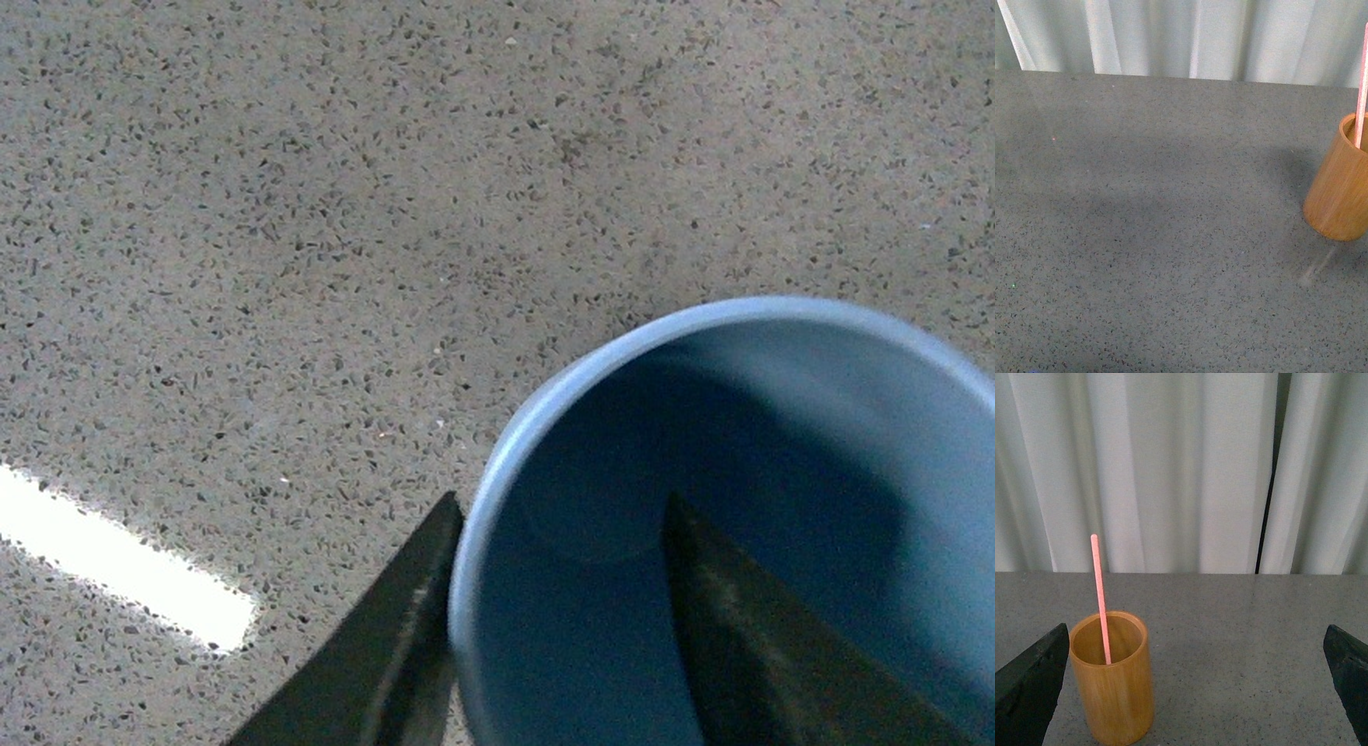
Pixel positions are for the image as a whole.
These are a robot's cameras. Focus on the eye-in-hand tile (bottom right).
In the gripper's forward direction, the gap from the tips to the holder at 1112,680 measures 119 mm.
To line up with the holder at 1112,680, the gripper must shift left.
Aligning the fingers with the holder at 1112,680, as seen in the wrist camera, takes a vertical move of 170 mm down.
